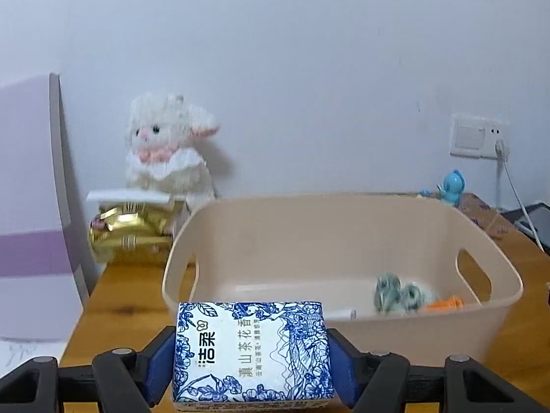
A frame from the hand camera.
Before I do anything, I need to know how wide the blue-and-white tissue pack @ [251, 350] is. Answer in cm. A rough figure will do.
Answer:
That'd be about 6cm.
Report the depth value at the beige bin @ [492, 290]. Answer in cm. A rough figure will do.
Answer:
Its depth is about 29cm.
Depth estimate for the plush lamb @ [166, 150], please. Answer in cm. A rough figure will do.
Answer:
Somewhere near 55cm.
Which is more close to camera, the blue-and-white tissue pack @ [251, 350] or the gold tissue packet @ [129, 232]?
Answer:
The nearer one is the blue-and-white tissue pack.
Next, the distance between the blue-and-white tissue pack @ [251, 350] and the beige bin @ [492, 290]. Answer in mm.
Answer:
That's roughly 270mm.
